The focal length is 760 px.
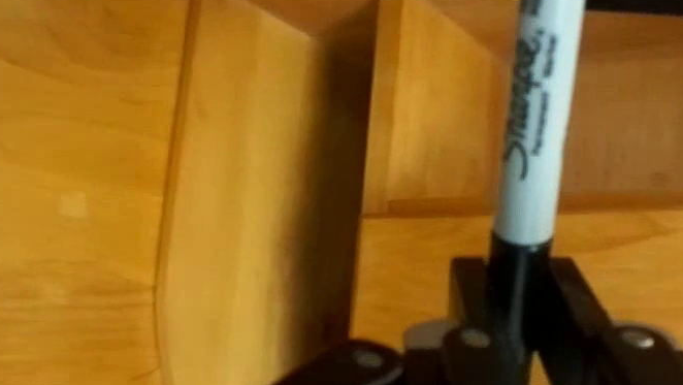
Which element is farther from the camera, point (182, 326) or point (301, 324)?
point (301, 324)

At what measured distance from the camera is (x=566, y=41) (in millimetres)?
137

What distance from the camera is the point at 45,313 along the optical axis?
38.2 centimetres

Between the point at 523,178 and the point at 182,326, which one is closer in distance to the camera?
the point at 523,178

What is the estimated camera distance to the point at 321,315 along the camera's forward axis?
0.523 meters

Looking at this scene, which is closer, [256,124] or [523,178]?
[523,178]

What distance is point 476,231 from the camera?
14.12 inches

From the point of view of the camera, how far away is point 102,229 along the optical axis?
0.410m

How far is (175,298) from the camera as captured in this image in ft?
1.444

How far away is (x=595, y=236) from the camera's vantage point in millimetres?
322

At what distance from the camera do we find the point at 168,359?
0.434 metres

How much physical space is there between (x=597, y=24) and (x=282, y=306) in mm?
265

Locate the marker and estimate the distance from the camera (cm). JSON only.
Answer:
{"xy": [548, 59], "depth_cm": 13.8}

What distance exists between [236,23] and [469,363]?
398 mm

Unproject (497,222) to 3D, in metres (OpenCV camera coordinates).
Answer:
(0.032, 0.006, 0.155)

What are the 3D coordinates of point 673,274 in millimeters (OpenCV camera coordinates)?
(134, 33, 301)

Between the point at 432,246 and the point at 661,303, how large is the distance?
112 mm

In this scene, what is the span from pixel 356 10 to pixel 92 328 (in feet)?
0.804
